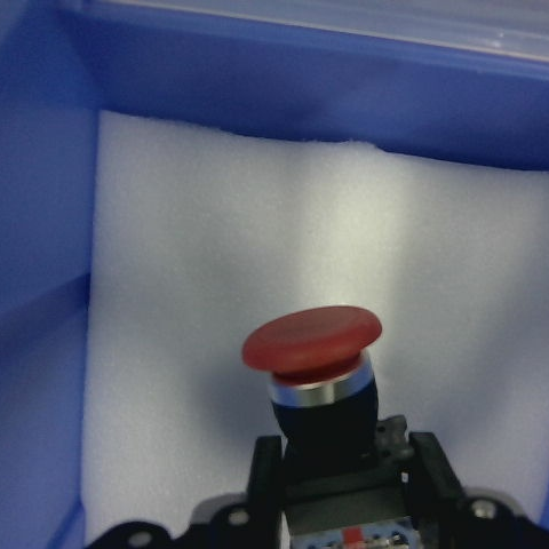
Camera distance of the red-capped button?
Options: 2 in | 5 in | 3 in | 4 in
5 in
